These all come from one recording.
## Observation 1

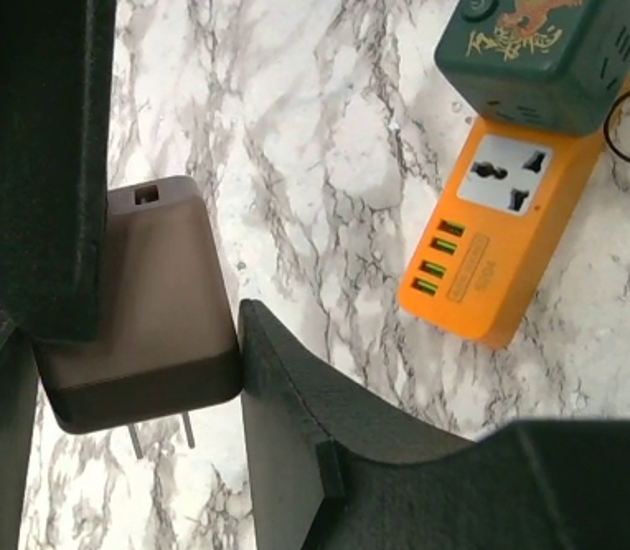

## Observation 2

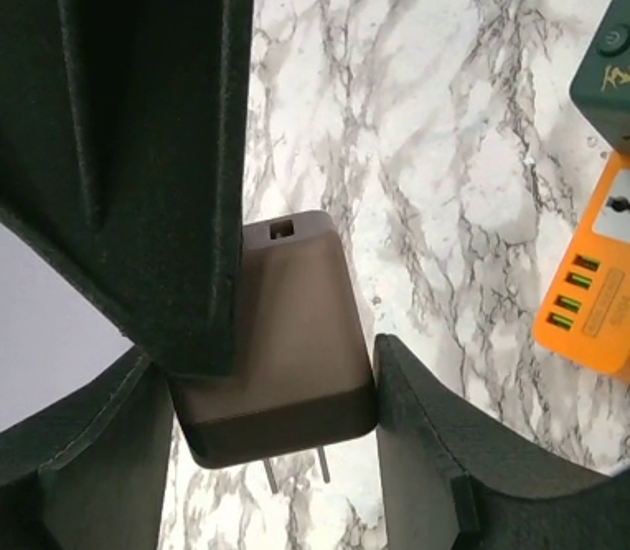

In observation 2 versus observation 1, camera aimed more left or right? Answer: left
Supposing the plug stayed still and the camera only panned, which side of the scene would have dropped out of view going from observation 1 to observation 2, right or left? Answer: right
